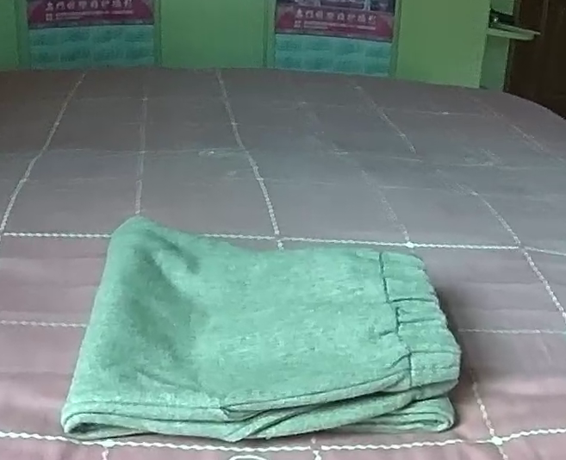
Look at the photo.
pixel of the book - no book visible
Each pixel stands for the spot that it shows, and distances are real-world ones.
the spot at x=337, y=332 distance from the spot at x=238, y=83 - 91.7 cm
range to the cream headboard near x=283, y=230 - not in this picture
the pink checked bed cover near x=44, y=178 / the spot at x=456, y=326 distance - 56.2 cm
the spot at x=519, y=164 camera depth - 110.6 cm
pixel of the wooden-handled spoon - not in frame
